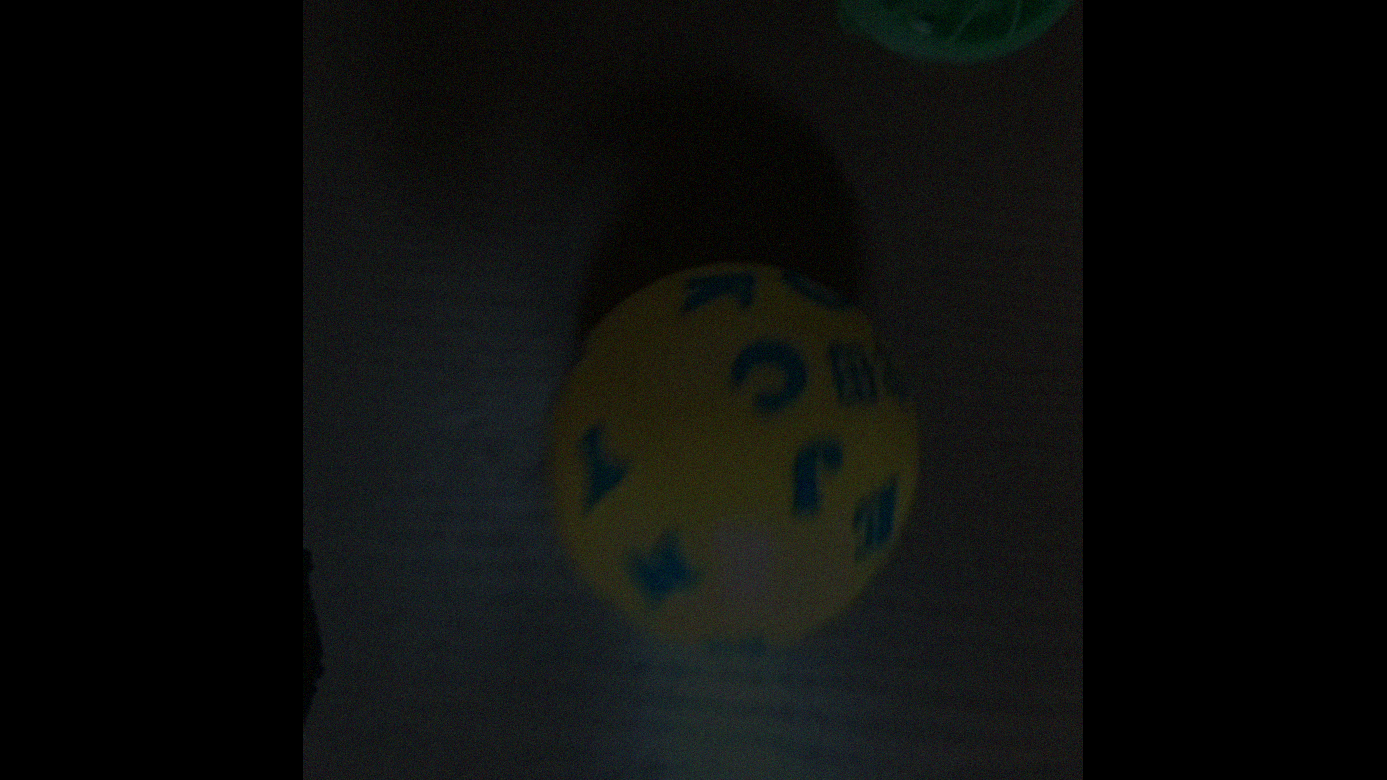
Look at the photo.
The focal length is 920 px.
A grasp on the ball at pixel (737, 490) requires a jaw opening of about six centimetres.
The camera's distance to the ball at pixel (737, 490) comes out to thirteen centimetres.
